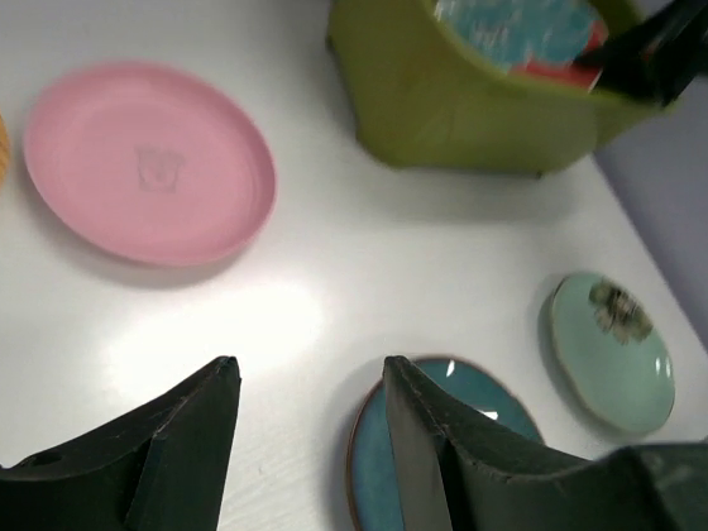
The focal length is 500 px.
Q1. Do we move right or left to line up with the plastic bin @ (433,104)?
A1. Looks like right.

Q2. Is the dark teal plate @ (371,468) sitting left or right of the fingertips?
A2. Hmm, right.

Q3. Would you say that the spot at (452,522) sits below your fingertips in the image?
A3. Yes.

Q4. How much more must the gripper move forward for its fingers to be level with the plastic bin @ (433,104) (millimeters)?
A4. About 339 millimeters, forward only.

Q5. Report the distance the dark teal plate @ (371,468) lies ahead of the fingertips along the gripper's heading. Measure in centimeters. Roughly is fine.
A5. The dark teal plate @ (371,468) is 7 centimeters ahead.

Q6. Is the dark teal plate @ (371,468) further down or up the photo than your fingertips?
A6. The dark teal plate @ (371,468) is further down in the photo.

